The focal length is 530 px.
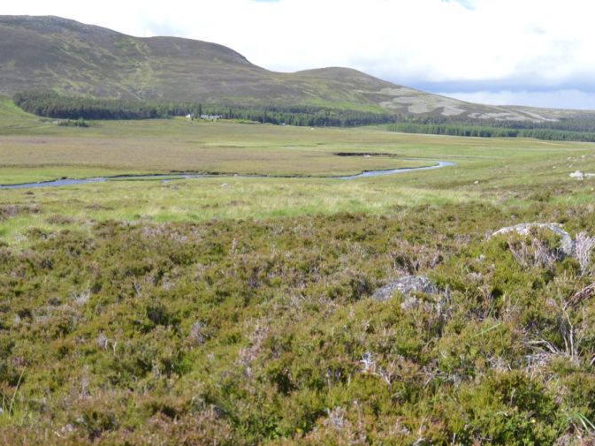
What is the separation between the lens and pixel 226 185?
4667 cm

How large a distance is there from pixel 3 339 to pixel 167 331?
290cm

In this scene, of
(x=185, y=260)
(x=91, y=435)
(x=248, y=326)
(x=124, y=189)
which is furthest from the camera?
(x=124, y=189)

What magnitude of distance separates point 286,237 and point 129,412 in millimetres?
9868

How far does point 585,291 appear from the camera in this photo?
9.30 m

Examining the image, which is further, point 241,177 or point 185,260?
point 241,177

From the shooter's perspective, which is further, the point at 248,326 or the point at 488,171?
the point at 488,171

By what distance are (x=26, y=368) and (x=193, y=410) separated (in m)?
3.50

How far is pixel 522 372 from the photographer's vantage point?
668 centimetres

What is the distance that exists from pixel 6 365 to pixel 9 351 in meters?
0.67

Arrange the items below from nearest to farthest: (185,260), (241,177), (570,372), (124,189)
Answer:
(570,372), (185,260), (124,189), (241,177)

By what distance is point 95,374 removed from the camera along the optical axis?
7.48m

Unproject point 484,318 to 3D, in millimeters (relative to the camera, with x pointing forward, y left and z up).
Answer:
(8547, -2692, -1411)

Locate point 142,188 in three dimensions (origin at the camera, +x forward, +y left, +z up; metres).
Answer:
(43.82, 13.19, 2.92)

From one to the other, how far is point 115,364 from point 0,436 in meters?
2.55

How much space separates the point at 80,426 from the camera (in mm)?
5509

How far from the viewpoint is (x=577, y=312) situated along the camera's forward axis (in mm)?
8560

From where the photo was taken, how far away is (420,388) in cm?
658

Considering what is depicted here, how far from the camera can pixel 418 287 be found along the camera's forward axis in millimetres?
9504

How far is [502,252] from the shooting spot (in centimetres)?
1084

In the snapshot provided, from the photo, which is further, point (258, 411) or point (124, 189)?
point (124, 189)

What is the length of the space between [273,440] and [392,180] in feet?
199

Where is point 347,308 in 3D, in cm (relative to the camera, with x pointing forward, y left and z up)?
(888, -75, -138)
